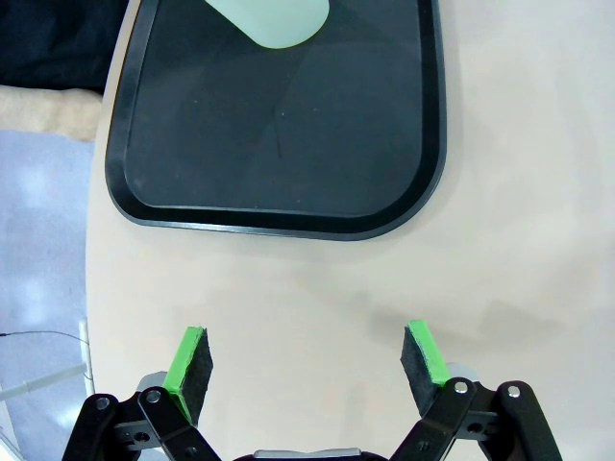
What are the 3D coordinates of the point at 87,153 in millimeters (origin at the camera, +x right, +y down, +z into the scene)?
(-1065, -402, 1427)

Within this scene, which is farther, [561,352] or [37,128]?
[37,128]

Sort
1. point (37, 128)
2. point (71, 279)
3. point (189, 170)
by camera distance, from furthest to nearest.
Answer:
point (71, 279), point (37, 128), point (189, 170)

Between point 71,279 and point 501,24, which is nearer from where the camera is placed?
point 501,24

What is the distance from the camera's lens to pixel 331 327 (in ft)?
0.707

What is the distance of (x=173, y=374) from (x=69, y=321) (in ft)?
6.077

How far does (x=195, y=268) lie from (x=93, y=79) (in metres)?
0.313

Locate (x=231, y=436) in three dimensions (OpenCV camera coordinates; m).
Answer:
(-0.060, 0.158, 0.239)

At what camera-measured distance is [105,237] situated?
27.9 cm

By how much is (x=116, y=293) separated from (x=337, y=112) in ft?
0.777

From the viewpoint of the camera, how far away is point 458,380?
0.091 m

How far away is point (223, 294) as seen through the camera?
0.240 m

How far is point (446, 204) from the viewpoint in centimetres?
19.5

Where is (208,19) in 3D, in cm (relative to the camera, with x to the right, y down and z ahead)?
(-8.4, -18.2, 24.6)

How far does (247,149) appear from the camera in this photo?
0.763ft

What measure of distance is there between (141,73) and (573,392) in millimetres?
422

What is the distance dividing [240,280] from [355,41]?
182 millimetres

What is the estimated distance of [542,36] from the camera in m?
0.171

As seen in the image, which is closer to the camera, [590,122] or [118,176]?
[590,122]

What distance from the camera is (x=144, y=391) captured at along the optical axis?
0.092m

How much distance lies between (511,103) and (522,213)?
7.0cm

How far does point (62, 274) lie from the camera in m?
1.483

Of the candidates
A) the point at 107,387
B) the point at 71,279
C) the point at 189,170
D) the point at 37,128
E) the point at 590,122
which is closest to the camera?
the point at 590,122
